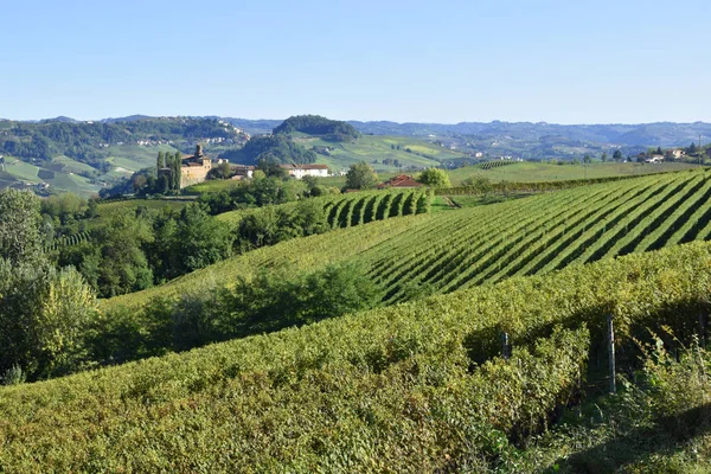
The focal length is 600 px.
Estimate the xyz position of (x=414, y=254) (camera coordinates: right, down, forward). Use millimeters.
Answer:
(4926, 1443, 50219)

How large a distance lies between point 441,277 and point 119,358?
22.7 meters

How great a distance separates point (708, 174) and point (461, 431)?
5882cm

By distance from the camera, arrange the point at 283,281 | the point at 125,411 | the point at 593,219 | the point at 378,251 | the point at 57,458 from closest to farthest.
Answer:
1. the point at 57,458
2. the point at 125,411
3. the point at 283,281
4. the point at 593,219
5. the point at 378,251

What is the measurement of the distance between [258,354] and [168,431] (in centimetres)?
680

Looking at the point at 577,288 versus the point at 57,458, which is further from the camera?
the point at 577,288

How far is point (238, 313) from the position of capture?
38.2 m

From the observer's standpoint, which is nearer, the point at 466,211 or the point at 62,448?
the point at 62,448

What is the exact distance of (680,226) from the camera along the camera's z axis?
134 ft

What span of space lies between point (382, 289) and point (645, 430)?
112 ft

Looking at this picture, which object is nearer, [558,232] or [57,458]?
[57,458]

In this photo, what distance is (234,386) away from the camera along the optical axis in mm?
16547

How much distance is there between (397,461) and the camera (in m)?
9.47

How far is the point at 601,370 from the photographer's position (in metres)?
14.9

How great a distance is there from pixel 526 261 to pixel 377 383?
29112 millimetres

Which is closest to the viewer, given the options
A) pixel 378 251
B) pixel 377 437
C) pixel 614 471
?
pixel 614 471

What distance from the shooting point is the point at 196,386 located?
62.9 feet

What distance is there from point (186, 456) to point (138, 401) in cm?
799

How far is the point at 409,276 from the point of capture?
147ft

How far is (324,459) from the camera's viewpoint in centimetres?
966

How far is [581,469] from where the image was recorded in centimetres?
886

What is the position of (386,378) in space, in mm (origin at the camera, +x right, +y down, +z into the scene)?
(704, 3175, 13406)

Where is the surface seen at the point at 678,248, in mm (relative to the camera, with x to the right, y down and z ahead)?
(14058, 490, 26031)
